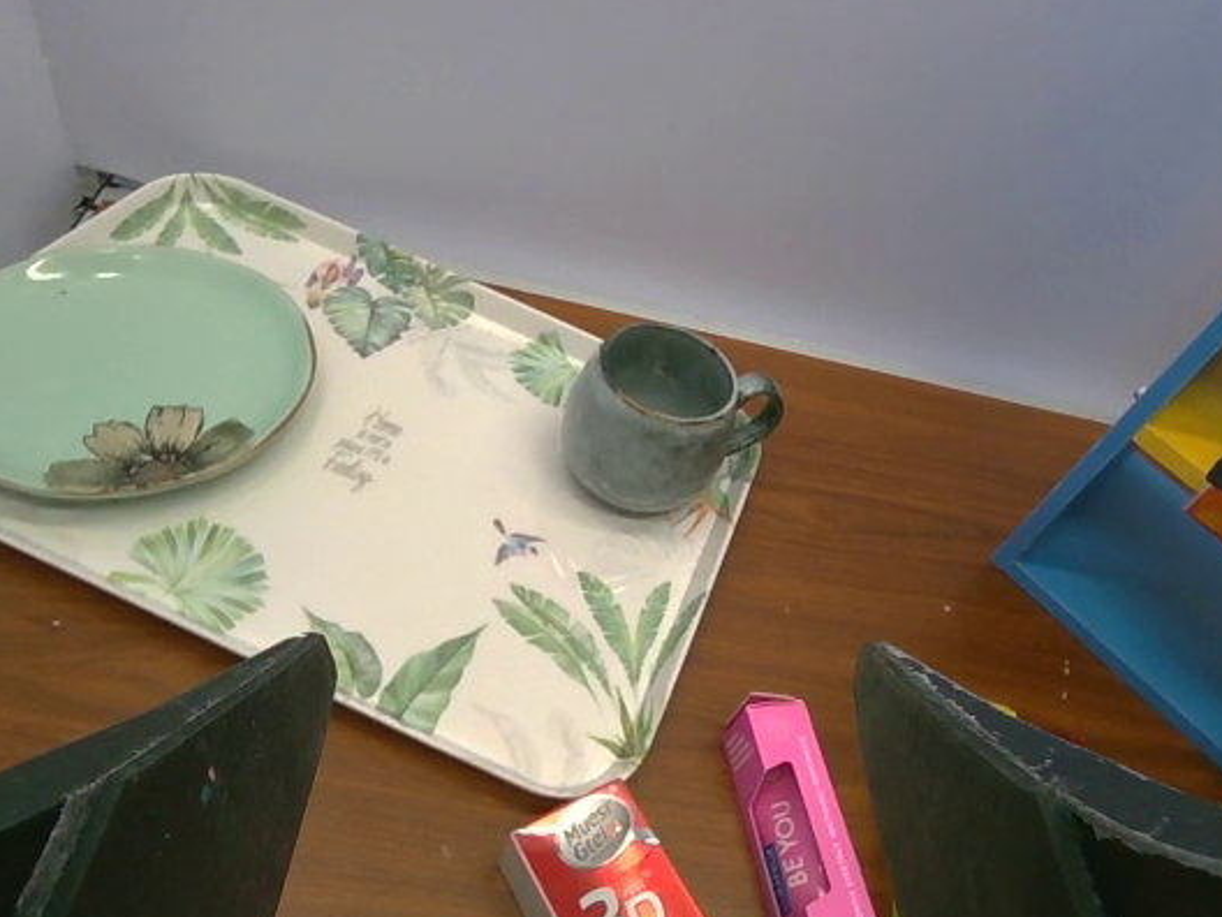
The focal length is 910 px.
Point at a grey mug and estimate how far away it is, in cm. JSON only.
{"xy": [653, 424], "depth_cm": 47.1}
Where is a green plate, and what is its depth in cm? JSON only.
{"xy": [93, 373], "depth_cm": 49.1}
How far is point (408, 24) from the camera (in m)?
0.549
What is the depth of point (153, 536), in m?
0.449
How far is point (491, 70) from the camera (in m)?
0.568
